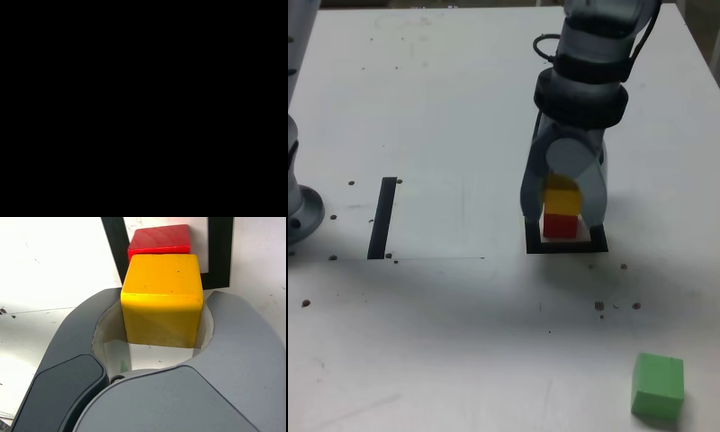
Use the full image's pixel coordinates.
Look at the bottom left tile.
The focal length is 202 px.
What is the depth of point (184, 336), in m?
0.106
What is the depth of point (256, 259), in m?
0.160
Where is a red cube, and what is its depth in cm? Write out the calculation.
Location: (160, 238)
Edges: (128, 247), (190, 236)
Apparent size = √((190 - 128)² + (247 - 236)²) = 63 px
True size ≈ 4.2 cm
Distance = focal length × true size / apparent size = 202 × 4.2 / 63 = 13.5 cm
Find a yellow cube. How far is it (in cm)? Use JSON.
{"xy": [162, 300], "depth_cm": 9.6}
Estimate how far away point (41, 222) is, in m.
0.169
